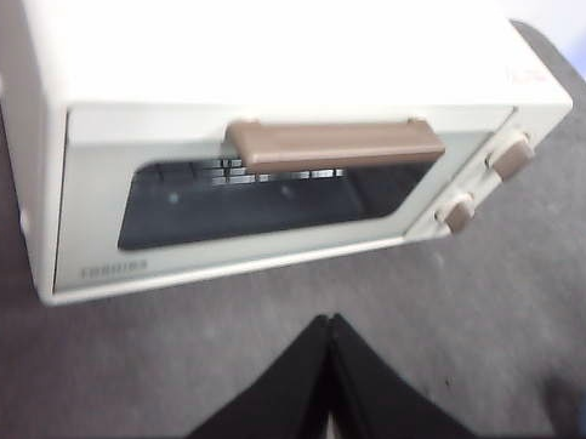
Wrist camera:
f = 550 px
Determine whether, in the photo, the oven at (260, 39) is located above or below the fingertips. above
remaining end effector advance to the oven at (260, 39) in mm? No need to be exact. 222 millimeters
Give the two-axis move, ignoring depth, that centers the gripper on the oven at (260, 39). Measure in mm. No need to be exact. 39 millimeters to the left / 58 millimeters up
